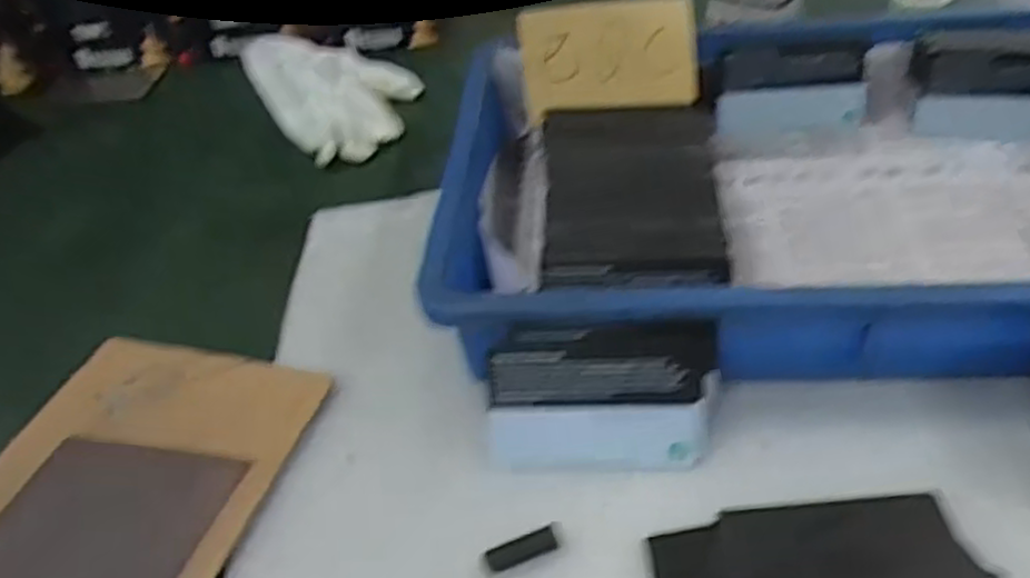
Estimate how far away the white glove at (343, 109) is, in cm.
60.2
